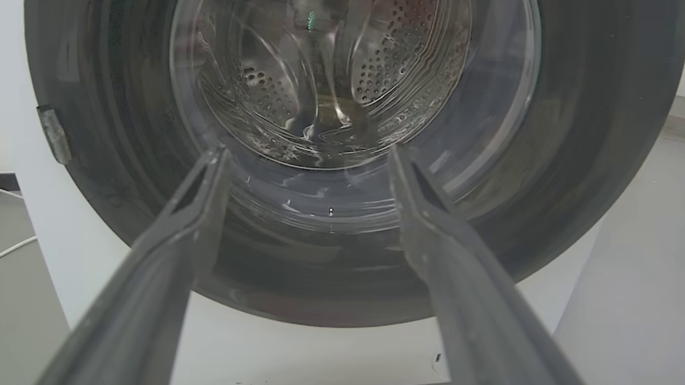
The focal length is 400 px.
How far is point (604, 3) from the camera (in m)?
0.286
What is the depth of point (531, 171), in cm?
35.4
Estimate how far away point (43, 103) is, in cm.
31.2
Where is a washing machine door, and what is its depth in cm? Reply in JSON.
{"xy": [107, 94], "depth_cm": 31.8}
